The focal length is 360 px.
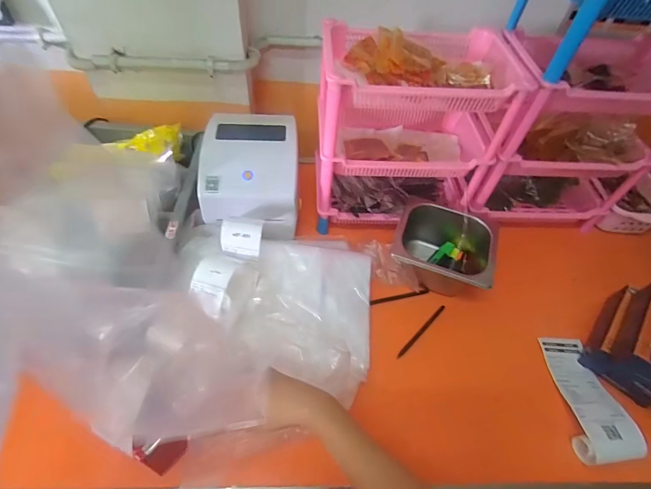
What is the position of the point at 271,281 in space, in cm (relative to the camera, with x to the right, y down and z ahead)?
(-9.6, 6.5, 63.5)

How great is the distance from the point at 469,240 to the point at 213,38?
2.052 ft

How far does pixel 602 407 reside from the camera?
0.553 meters

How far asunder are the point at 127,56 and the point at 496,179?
733 mm

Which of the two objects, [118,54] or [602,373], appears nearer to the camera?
[602,373]

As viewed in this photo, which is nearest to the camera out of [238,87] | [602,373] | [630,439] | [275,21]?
[630,439]

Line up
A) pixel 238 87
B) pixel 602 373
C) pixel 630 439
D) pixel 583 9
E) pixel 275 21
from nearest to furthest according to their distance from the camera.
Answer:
pixel 583 9 < pixel 630 439 < pixel 602 373 < pixel 275 21 < pixel 238 87

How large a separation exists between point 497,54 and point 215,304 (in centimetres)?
59.8

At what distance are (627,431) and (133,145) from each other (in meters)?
0.889

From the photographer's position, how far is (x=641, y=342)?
1.701 ft

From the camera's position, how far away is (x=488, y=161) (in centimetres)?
62.0

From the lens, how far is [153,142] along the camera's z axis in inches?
24.59

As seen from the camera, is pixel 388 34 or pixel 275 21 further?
pixel 275 21

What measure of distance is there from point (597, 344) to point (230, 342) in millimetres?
603

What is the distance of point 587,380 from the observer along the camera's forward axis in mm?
591

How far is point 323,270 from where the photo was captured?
2.115 feet

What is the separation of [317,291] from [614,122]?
2.082ft

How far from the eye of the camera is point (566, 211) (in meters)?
0.799

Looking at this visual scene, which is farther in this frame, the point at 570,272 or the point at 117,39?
the point at 570,272

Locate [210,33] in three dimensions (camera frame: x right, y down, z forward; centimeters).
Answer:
(-21.5, -39.1, 66.7)

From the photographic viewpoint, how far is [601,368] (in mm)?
584

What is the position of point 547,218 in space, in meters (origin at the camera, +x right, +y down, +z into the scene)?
(0.499, -0.059, 0.806)

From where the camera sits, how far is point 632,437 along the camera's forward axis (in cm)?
51.0
